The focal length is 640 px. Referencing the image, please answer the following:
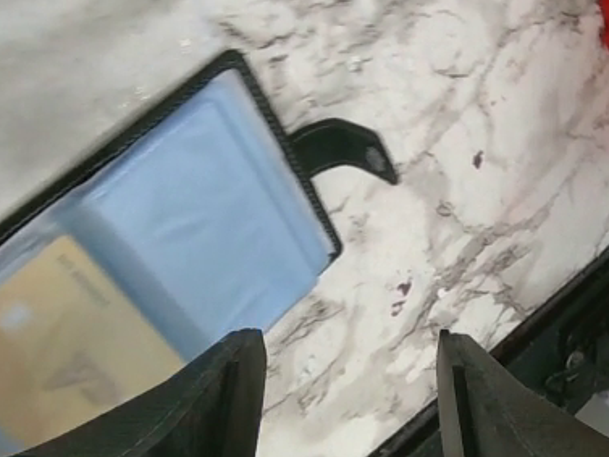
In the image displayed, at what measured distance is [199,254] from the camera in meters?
0.232

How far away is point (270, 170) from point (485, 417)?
162 millimetres

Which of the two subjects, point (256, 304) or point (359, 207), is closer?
point (256, 304)

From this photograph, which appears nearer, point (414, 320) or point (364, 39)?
point (364, 39)

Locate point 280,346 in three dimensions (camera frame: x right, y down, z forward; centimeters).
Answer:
(-1.0, 5.3, 28.4)

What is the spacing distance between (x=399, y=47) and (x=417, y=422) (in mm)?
225

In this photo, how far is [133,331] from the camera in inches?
8.82

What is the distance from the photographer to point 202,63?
222 millimetres

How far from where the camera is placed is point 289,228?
25.5 centimetres

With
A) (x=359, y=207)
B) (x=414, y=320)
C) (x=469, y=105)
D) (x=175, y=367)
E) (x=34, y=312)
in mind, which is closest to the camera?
(x=34, y=312)

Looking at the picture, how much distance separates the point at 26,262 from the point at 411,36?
178 millimetres

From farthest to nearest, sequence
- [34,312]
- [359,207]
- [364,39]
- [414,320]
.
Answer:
[414,320] → [359,207] → [364,39] → [34,312]

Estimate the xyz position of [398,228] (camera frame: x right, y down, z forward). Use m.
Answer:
(0.047, 0.000, 0.311)

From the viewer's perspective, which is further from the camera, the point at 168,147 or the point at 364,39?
the point at 364,39

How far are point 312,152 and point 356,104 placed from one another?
0.101 ft

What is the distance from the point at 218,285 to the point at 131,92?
7.4 cm

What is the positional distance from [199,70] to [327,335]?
13.9 centimetres

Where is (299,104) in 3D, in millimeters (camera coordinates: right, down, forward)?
(-1, -48, 252)

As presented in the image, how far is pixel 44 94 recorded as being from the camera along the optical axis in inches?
7.67

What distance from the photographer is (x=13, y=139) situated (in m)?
0.193

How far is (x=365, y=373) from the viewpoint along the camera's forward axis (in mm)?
329

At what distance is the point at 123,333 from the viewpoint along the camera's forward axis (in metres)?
0.222

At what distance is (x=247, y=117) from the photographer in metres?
0.228
